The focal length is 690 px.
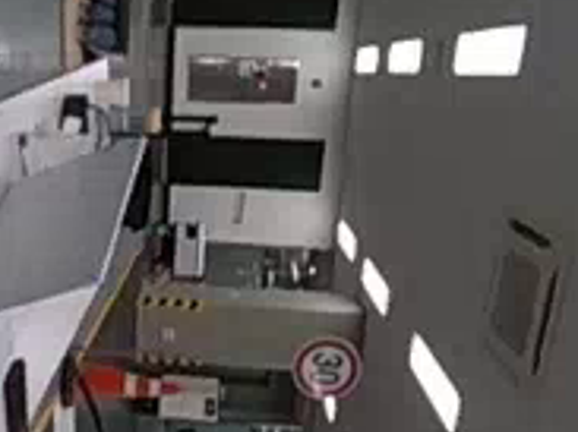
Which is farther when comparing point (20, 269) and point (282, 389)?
point (282, 389)

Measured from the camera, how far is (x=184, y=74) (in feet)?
35.230

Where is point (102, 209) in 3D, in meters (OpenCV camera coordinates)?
(-0.241, -0.010, 0.865)

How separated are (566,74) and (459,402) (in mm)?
2260

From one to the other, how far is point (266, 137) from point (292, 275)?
7.453 feet

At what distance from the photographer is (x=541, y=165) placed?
4.214 meters

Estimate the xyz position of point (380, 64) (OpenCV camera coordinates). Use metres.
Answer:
(1.043, -1.825, 8.906)

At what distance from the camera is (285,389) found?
1125.3cm

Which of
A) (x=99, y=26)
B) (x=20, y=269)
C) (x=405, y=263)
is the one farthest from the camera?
(x=405, y=263)

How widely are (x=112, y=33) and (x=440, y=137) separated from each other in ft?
9.315

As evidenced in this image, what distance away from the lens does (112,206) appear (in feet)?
2.827

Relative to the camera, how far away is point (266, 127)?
35.888ft

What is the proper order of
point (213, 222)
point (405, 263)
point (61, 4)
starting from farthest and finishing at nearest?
point (213, 222)
point (405, 263)
point (61, 4)

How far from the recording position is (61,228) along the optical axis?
2.820 feet

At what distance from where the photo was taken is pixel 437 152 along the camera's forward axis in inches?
245.22

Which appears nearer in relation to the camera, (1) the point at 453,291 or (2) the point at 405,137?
(1) the point at 453,291

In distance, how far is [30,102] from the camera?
1.150 metres

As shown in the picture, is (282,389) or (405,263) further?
(282,389)

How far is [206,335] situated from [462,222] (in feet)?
12.654

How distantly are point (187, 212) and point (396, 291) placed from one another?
4.907 m

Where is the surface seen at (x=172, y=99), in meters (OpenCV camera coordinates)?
(-1.853, -1.837, 10.790)

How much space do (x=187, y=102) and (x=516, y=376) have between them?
7730 millimetres

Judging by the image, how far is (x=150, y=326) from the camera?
8.138 m
